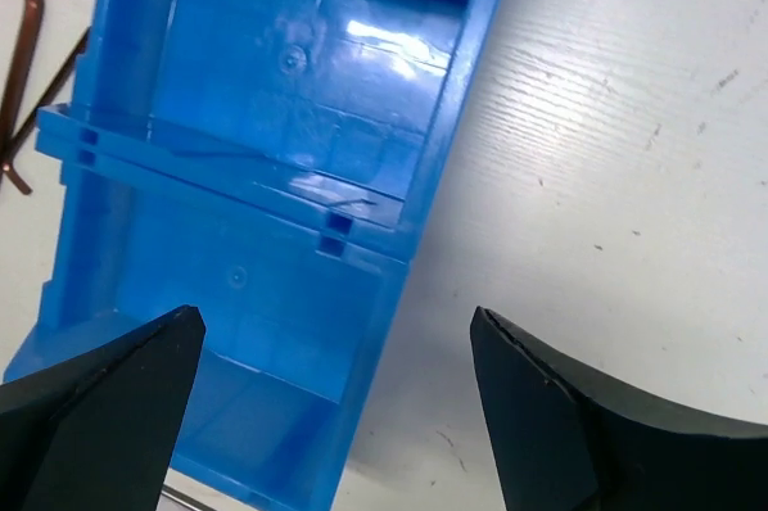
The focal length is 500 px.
Between the brown hex key and the blue bin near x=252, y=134, the end-of-arm tool is nearest to the blue bin.
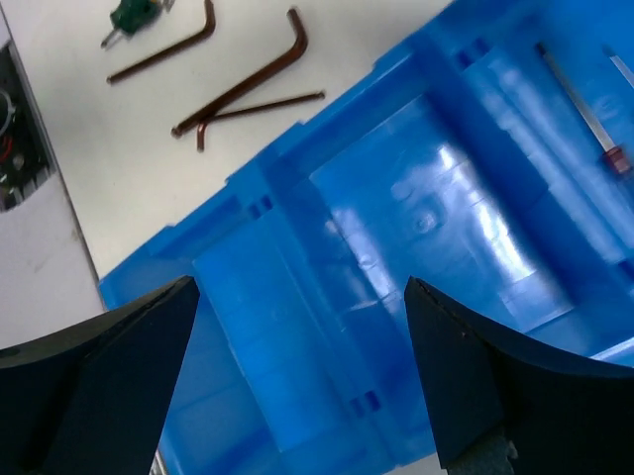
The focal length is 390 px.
Between the blue bin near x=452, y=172 and the green-handled screwdriver near x=133, y=14, the end-of-arm tool is nearest to the blue bin.
